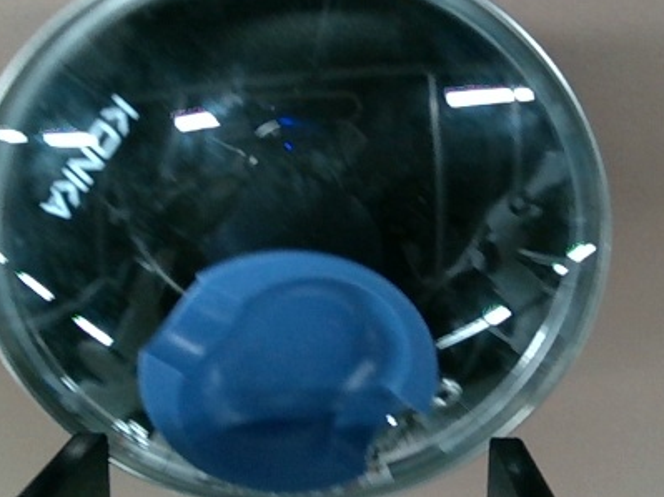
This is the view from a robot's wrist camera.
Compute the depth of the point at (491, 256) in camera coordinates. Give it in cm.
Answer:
16.5 cm
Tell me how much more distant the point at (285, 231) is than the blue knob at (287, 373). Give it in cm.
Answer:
2.8 cm
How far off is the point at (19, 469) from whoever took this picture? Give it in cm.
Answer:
33.0 cm
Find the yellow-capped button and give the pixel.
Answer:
Can't see any yellow-capped button
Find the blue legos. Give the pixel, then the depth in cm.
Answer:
Blue legos not visible
